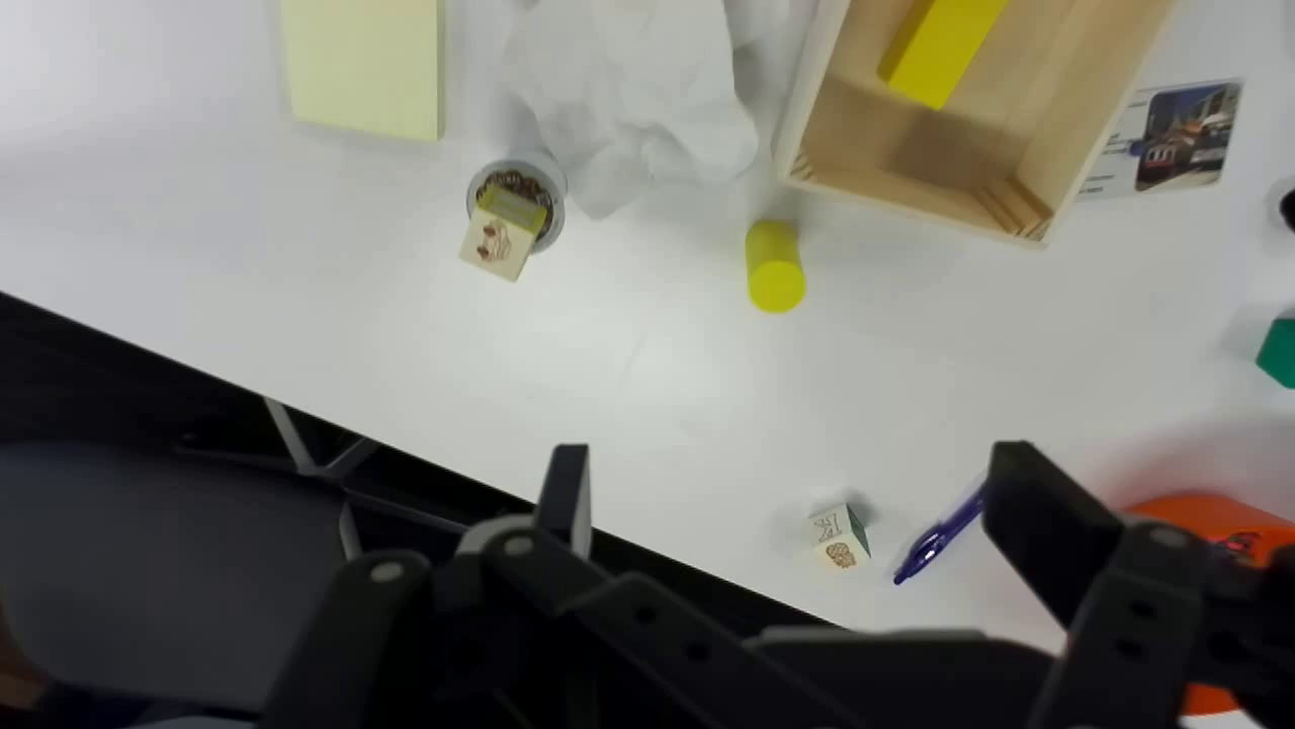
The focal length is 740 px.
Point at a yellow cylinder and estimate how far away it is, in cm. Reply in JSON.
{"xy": [775, 274], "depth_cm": 37.4}
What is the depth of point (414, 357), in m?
0.48
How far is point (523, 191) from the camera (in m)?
0.38
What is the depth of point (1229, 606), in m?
0.11
